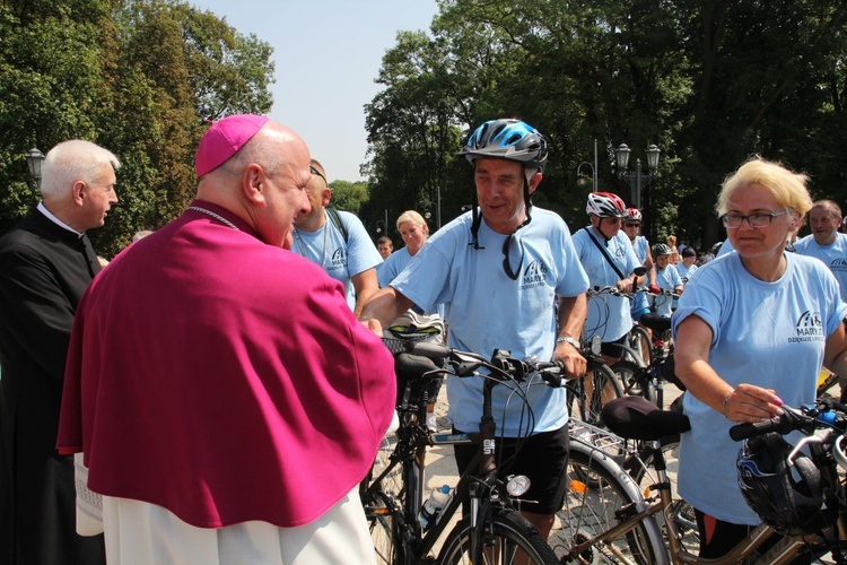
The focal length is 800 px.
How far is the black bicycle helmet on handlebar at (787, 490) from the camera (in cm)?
231.6
